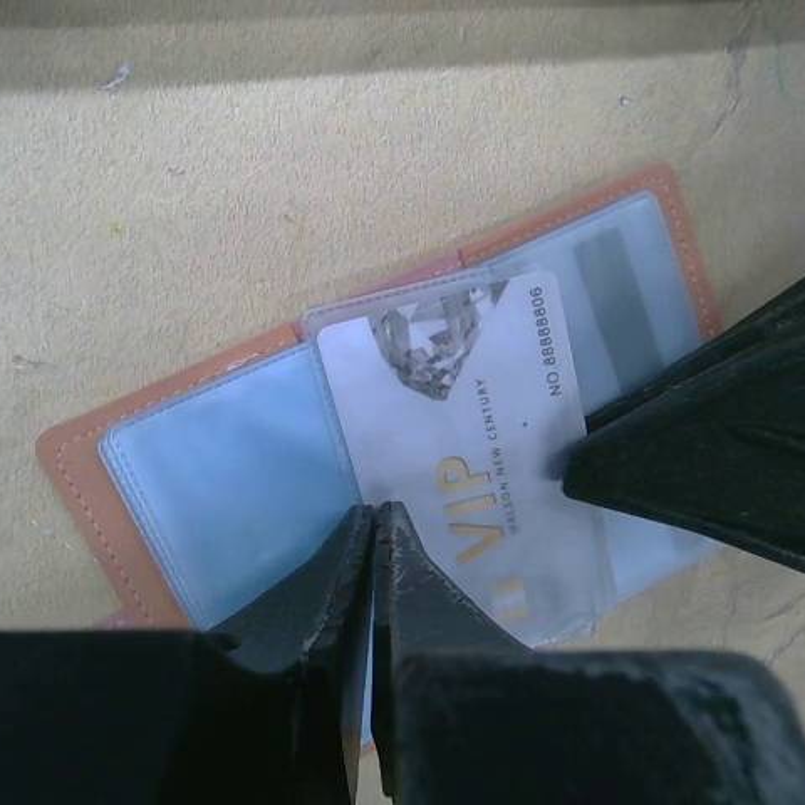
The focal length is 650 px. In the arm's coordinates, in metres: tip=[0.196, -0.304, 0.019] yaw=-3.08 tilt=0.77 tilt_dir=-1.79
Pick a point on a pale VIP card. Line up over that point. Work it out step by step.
Pale VIP card: pixel (453, 384)
Where the gripper would land: (367, 508)
Gap right in the picture ~ 0.020 m
Gap up in the picture ~ 0.030 m
Picture right, in the arm's axes = (cos(yaw), sin(yaw)) = (cos(-3.08), sin(-3.08)) = (-0.998, -0.062)
Picture up, in the arm's axes = (-sin(yaw), cos(yaw)) = (0.062, -0.998)
Move = gap right * picture right + gap up * picture up = 0.020 * (-0.998, -0.062) + 0.030 * (0.062, -0.998) = (-0.018, -0.031) m
Goal = tip + move = (0.196, -0.304) + (-0.018, -0.031) = (0.178, -0.335) m
Distance to move = sqrt((-0.018)**2 + (-0.031)**2) = 0.036 m
Lined up before moving (within 0.02 m)? 0.036 >= 0.02, so no
